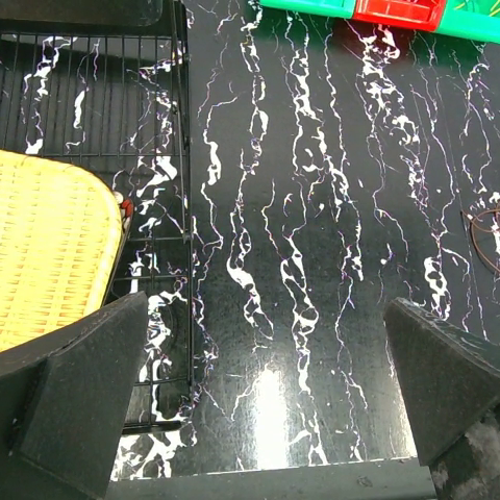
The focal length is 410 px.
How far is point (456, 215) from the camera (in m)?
0.487
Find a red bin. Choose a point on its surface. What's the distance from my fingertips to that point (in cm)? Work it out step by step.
Where the fingertips would meet: pixel (269, 306), depth ≈ 14.9 cm
Red bin: pixel (403, 18), depth ≈ 52.5 cm
Forward = object depth - fingertip depth = 52.5 - 14.9 = 37.6 cm
Right of the fingertips ≈ 17.1 cm
Down from the fingertips ≈ -32.7 cm
Total distance = √(forward² + right² + down²) = √(37.6² + 17.1² + (-32.7)²) = 52.7 cm
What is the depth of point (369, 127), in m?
0.499
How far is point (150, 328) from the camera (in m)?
0.371
